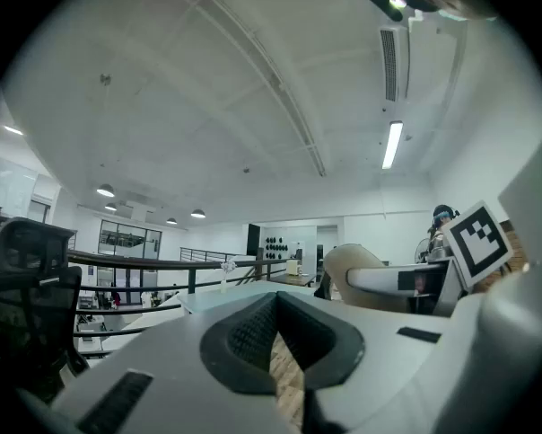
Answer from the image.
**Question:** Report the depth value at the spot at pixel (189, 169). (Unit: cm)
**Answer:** The spot at pixel (189, 169) sits about 401.7 centimeters away.

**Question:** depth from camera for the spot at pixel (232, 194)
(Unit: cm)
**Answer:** It's about 533.0 centimeters away.

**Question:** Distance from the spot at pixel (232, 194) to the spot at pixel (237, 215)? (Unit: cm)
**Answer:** Looks like 92.9 centimeters.

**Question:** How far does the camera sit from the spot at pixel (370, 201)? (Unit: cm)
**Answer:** Roughly 297.2 centimeters.

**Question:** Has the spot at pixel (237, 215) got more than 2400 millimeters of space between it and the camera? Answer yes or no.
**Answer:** yes

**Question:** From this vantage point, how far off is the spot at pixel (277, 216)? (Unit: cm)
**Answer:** It's roughly 419.3 centimeters from the lens.

